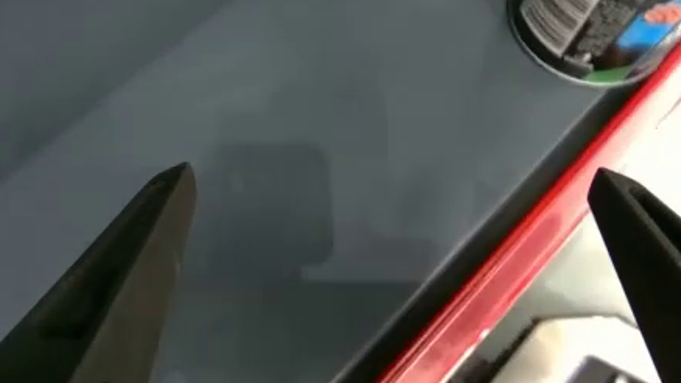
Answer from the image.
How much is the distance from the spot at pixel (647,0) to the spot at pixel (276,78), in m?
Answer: It comes to 0.131m.
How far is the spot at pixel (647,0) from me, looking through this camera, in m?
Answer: Around 0.157m.
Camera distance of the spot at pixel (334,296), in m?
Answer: 0.175m, roughly.
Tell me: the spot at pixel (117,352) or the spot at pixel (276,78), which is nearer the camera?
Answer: It's the spot at pixel (117,352).
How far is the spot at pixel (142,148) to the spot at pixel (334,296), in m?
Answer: Estimated: 0.092m.
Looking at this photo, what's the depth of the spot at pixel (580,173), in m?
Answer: Depth: 0.195m.
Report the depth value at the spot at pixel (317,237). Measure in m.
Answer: 0.183m, roughly.
